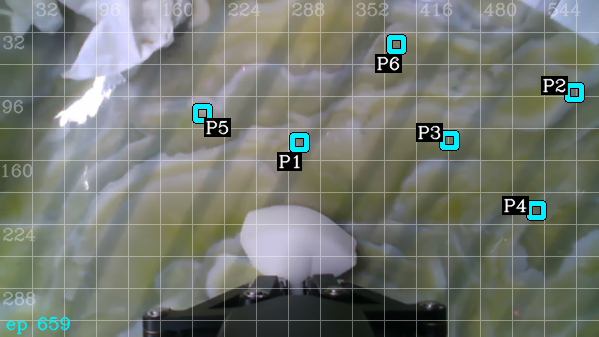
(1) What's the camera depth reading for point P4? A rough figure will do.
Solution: 0.24 m.
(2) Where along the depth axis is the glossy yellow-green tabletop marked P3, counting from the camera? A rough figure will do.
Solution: About 0.24 m from the camera.
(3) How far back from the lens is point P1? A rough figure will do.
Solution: Point P1 sits about 0.25 m away.
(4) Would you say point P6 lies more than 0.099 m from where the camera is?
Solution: yes
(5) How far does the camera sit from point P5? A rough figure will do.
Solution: Roughly 0.25 m from the viewpoint.
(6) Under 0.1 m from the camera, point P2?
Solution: no
